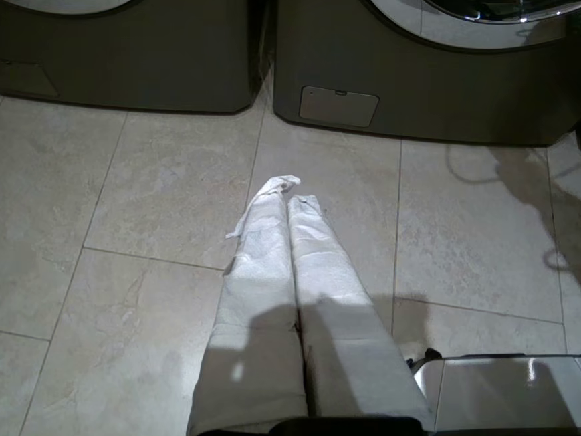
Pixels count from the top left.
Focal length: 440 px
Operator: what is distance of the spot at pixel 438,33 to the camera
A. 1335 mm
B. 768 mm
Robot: B. 768 mm
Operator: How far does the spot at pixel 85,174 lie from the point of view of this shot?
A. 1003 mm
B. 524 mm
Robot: A. 1003 mm
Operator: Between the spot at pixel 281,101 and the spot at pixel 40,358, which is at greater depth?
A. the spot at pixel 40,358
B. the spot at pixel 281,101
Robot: B. the spot at pixel 281,101
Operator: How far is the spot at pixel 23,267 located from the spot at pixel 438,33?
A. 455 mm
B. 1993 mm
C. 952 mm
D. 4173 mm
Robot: C. 952 mm
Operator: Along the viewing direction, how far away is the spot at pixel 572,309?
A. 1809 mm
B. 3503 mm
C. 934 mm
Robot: C. 934 mm
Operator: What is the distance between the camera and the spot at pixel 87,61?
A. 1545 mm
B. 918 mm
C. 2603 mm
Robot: B. 918 mm
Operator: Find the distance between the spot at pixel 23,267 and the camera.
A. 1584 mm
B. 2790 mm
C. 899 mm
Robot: C. 899 mm
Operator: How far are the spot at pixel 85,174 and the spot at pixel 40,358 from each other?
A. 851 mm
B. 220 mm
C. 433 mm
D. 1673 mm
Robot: C. 433 mm
